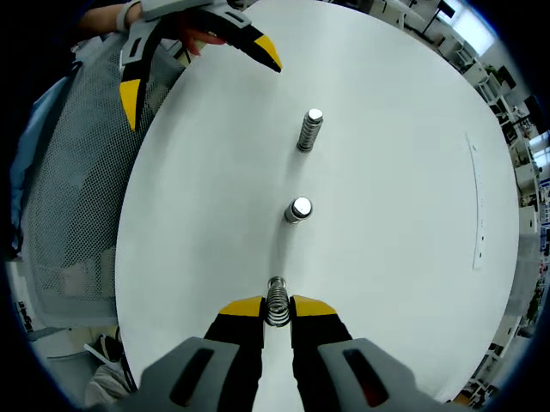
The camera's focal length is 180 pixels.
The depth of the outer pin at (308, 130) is 0.145 m.
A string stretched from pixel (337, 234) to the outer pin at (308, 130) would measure 0.105 m.
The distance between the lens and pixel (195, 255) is 0.171 m.
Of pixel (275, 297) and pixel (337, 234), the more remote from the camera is pixel (337, 234).
